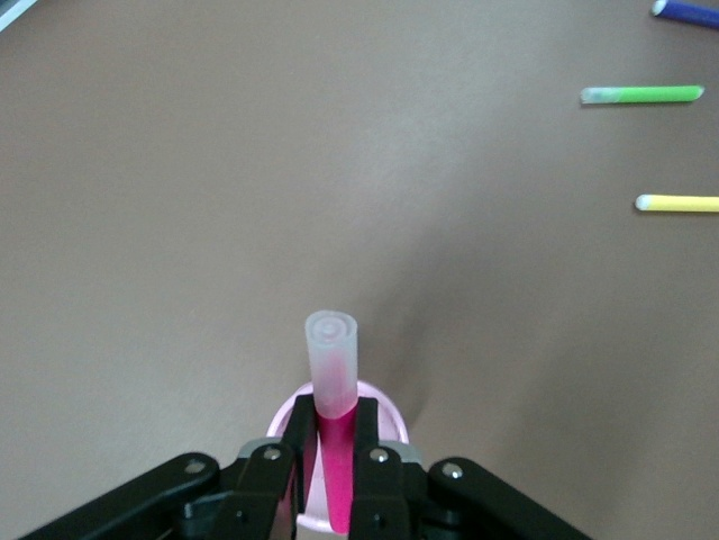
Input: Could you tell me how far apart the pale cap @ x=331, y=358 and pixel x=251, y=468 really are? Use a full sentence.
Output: The estimated distance from pixel x=251, y=468 to the pale cap @ x=331, y=358 is 0.036 meters.
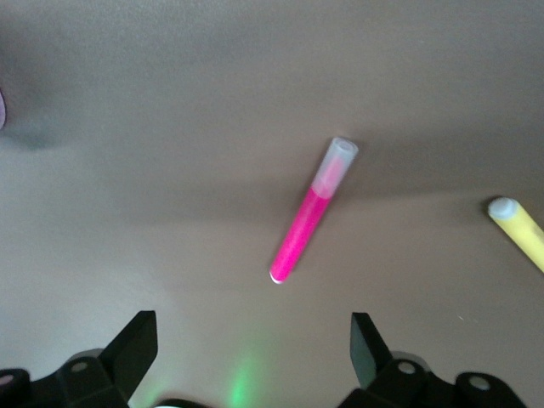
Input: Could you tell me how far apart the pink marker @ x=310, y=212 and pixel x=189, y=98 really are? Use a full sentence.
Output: The estimated distance from pixel x=189, y=98 to the pink marker @ x=310, y=212 is 0.104 meters.
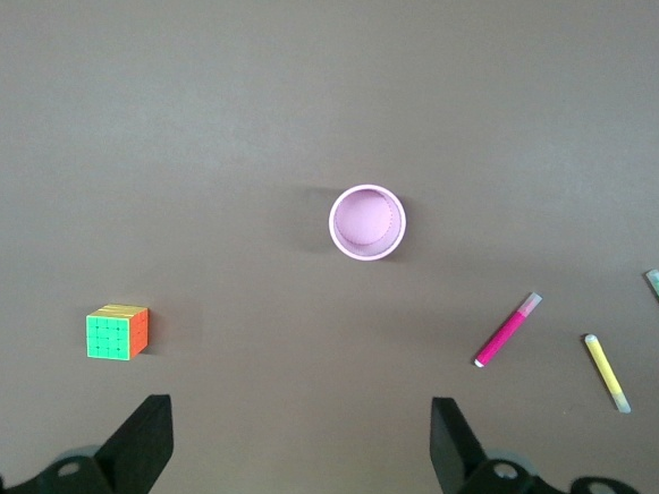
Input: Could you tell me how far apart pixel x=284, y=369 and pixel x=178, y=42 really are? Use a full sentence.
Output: The estimated distance from pixel x=178, y=42 to pixel x=284, y=369 is 0.483 meters.
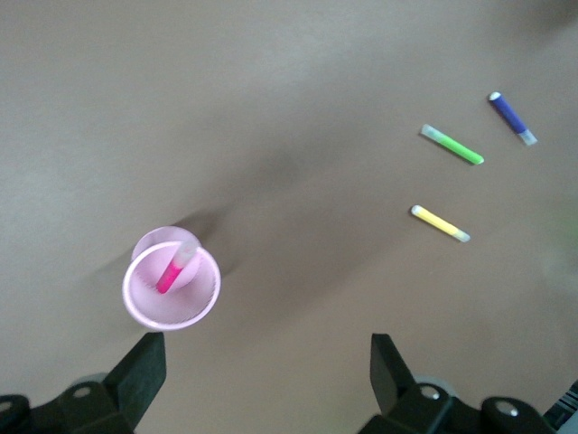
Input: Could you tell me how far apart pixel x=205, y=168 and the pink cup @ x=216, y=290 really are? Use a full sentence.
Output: The estimated distance from the pink cup @ x=216, y=290 to pixel x=205, y=168 is 0.155 meters.
